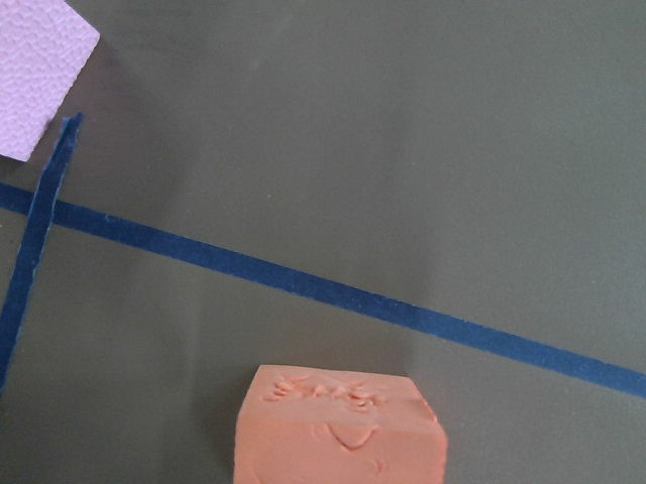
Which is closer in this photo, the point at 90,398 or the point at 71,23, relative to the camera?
the point at 71,23

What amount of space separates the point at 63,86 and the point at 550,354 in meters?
0.226

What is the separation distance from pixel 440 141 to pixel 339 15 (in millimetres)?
67

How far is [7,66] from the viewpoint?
153 millimetres

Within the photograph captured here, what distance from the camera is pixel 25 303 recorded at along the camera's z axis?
191 millimetres

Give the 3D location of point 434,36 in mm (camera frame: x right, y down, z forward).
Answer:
(46, -86, 194)

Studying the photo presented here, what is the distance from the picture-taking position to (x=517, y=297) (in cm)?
19.5

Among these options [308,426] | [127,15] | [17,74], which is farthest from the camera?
[127,15]

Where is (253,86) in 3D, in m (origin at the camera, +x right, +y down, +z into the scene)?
(-0.028, -0.065, 0.193)

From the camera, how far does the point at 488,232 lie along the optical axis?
195mm

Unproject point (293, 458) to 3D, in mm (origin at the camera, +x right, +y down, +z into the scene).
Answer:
(-8, 61, 134)

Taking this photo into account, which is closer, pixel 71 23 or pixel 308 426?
pixel 308 426

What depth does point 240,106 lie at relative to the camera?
192 mm

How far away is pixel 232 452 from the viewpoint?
193 millimetres

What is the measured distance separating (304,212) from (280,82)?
54mm

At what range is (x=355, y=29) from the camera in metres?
0.193

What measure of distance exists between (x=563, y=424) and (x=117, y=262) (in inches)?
7.76

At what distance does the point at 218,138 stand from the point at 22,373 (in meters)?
0.126

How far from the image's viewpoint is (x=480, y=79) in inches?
7.64

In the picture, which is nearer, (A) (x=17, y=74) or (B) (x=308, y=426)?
(B) (x=308, y=426)

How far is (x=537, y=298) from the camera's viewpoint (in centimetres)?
19.5

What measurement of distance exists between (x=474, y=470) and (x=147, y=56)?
21.8cm

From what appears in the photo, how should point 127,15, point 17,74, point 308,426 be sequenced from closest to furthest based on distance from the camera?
point 308,426, point 17,74, point 127,15
